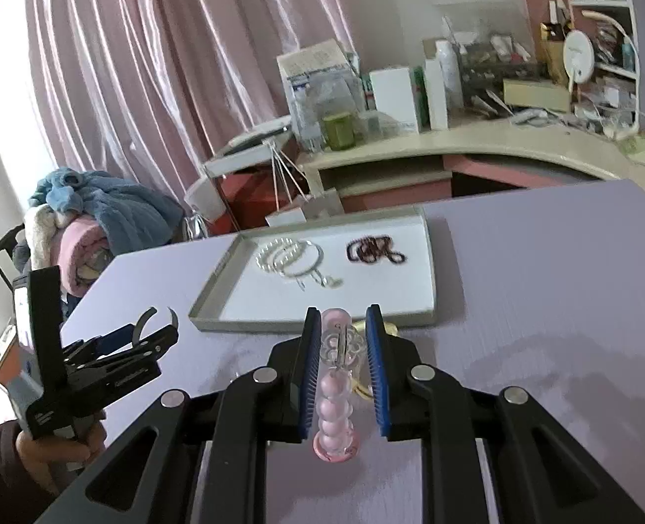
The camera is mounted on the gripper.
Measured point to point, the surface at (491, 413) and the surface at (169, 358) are 0.386 metres apart.
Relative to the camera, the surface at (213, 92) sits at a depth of 0.980 metres.
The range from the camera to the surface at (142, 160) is 1.155 metres.
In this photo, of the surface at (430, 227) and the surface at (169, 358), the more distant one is the surface at (430, 227).
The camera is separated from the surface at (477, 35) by 0.697 metres.
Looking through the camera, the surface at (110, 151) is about 1.145 metres away.
